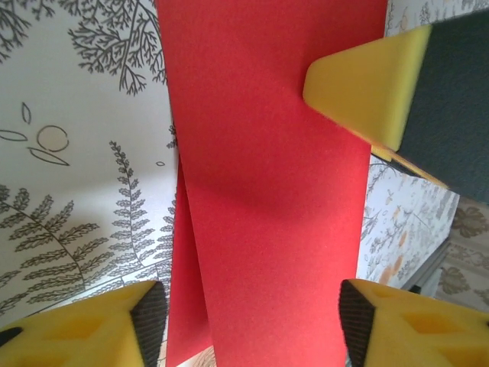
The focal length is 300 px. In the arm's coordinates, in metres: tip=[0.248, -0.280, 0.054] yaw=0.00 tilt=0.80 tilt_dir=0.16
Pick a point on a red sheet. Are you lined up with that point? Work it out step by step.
Red sheet: pixel (276, 176)
Where the gripper would land, going straight down: (180, 246)
Offset right in the picture ≈ 0.042 m
Offset up in the picture ≈ 0.023 m
Picture right, in the arm's axes = (cos(yaw), sin(yaw)) = (cos(0.00), sin(0.00)) = (1.000, 0.000)
Picture up, in the arm's axes = (-sin(yaw), cos(yaw)) = (0.000, 1.000)
Move = offset right × picture right + offset up × picture up = 0.042 × (1.000, 0.000) + 0.023 × (0.000, 1.000) = (0.042, 0.023) m
New position = tip + move = (0.248, -0.280) + (0.042, 0.023) = (0.290, -0.257) m
Distance to move = √(0.042² + 0.023²) = 0.048 m
Lined up (within 0.02 m)? 0.048 ≥ 0.02, so no
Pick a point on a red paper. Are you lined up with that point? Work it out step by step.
Red paper: pixel (189, 332)
Where the gripper would land, going straight down: (180, 246)
Offset right in the picture ≈ 0.000 m
Offset up in the picture ≈ -0.047 m
Picture right, in the arm's axes = (cos(yaw), sin(yaw)) = (cos(0.00), sin(0.00)) = (1.000, 0.000)
Picture up, in the arm's axes = (-sin(yaw), cos(yaw)) = (0.000, 1.000)
Move = offset right × picture right + offset up × picture up = 0.000 × (1.000, 0.000) + (-0.047) × (0.000, 1.000) = (0.000, -0.047) m
New position = tip + move = (0.248, -0.280) + (0.000, -0.047) = (0.248, -0.327) m
Distance to move = √(0.000² + (-0.047)²) = 0.047 m
Lined up (within 0.02 m)? 0.047 ≥ 0.02, so no
